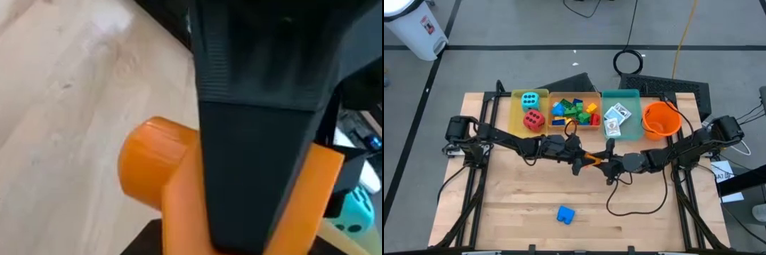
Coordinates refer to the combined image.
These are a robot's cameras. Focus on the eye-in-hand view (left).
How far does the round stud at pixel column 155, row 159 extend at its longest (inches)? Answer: 0.9
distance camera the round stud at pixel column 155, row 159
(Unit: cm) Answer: 9.9
